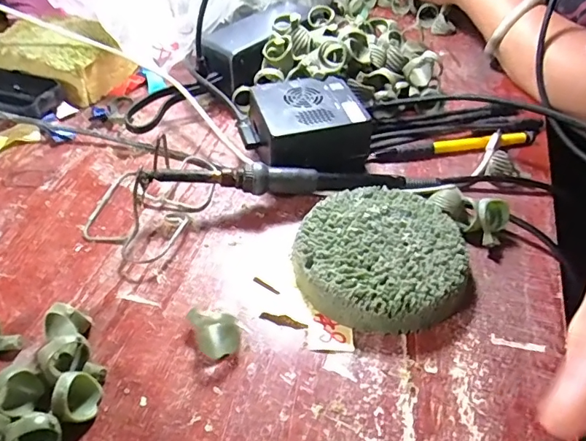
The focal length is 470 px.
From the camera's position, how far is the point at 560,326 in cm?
27.1

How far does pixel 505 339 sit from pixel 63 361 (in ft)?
0.790

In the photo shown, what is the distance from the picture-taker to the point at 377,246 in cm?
28.3

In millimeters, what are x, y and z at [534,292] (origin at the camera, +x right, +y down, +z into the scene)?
(148, 44, 289)

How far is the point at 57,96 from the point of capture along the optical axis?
0.417 meters

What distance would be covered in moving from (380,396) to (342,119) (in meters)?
0.192

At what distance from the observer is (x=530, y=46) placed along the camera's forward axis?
1.475 ft

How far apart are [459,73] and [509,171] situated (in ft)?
0.570

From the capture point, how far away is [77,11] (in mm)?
499

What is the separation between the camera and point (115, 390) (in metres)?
0.244

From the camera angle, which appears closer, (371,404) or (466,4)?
(371,404)

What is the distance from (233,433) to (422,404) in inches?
3.74

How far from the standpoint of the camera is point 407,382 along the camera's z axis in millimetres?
246

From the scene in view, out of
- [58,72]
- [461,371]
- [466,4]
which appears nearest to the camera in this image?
[461,371]

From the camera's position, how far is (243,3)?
1.574ft

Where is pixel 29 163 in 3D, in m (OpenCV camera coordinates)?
(-0.214, -0.046, 0.383)

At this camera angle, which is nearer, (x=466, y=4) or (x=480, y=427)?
(x=480, y=427)

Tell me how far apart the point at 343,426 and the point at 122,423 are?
0.355ft

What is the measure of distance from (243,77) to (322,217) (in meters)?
0.182

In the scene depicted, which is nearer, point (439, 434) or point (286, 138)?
point (439, 434)

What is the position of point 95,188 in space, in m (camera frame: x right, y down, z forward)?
(-0.151, -0.024, 0.361)

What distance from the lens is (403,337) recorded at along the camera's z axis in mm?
265

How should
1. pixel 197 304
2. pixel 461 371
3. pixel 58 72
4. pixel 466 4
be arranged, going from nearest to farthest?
1. pixel 461 371
2. pixel 197 304
3. pixel 58 72
4. pixel 466 4
